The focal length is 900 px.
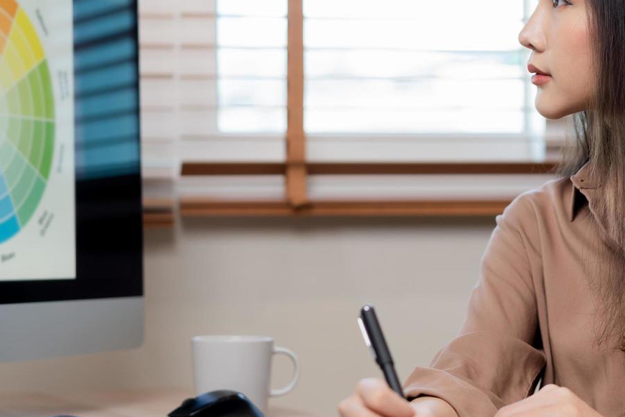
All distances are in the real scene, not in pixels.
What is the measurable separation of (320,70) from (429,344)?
0.52 m

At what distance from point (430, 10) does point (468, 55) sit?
106mm

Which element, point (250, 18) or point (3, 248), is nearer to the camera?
point (3, 248)

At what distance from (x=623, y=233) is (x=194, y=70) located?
2.69 ft

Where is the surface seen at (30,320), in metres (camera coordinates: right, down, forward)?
(-0.35, 0.14, 1.13)

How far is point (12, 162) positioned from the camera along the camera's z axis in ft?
3.74

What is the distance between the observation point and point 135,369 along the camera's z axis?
155 centimetres

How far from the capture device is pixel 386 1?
1.61m

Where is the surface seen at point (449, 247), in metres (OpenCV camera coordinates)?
(0.24, 0.07, 1.61)

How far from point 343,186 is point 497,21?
1.36ft

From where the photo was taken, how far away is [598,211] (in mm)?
1061

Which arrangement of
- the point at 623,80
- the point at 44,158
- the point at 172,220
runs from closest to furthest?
the point at 623,80, the point at 44,158, the point at 172,220

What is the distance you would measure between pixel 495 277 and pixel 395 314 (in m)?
0.53

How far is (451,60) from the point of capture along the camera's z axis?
5.30 ft

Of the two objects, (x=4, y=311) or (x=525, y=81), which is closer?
(x=4, y=311)

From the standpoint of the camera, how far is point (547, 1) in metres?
1.05

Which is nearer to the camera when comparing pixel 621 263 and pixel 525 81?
pixel 621 263

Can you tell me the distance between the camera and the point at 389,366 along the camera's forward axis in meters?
0.74

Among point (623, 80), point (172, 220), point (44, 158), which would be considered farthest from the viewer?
point (172, 220)

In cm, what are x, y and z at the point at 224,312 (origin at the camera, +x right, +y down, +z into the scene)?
(-15, 18, 156)

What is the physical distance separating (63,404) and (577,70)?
2.63ft

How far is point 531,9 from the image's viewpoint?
1624mm

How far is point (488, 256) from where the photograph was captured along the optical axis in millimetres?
1111
